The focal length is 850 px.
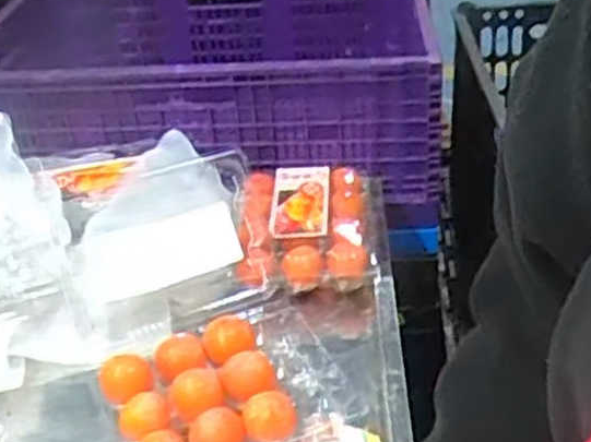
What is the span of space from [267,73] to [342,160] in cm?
14.5

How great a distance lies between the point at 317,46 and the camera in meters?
1.353

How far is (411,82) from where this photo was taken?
0.963 meters

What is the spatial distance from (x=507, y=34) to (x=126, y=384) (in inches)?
35.70

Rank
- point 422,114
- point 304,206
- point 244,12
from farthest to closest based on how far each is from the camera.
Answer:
1. point 244,12
2. point 422,114
3. point 304,206

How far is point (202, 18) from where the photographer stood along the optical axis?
1285 mm

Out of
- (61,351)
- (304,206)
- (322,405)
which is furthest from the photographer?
(304,206)

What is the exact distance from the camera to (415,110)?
0.985 m

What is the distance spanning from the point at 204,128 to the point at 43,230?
0.771 ft

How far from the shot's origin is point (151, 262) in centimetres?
85.3

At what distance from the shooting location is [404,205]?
102.6 centimetres

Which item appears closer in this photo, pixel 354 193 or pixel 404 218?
pixel 354 193

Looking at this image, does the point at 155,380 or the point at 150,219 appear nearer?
the point at 155,380

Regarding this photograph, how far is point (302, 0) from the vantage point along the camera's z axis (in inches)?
50.83

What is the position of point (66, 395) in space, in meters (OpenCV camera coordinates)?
(-0.204, 0.155, 0.765)

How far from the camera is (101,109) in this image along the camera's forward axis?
0.964 meters

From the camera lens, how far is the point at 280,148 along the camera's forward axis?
1.016m

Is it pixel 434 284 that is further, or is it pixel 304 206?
pixel 434 284

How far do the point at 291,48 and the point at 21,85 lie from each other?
20.31 inches

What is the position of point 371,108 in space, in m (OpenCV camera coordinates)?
(0.089, -0.131, 0.988)

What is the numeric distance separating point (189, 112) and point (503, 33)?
1.992 ft

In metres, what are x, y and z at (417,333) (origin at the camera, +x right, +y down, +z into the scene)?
(0.158, 0.145, 1.101)

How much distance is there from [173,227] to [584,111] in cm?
59.3
